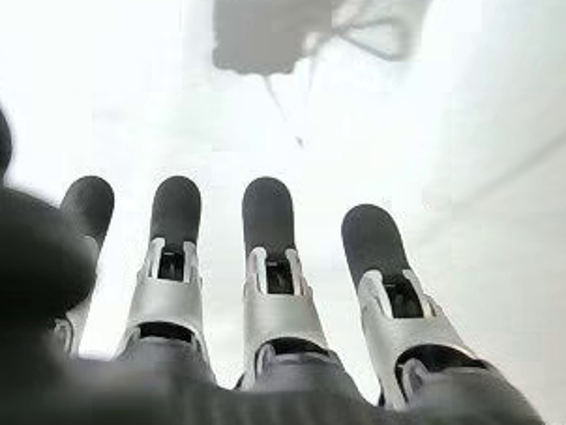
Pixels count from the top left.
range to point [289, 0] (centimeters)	53.3
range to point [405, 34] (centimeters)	53.3
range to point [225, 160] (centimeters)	56.4
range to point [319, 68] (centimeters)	54.5
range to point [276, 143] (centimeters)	56.0
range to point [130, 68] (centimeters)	54.2
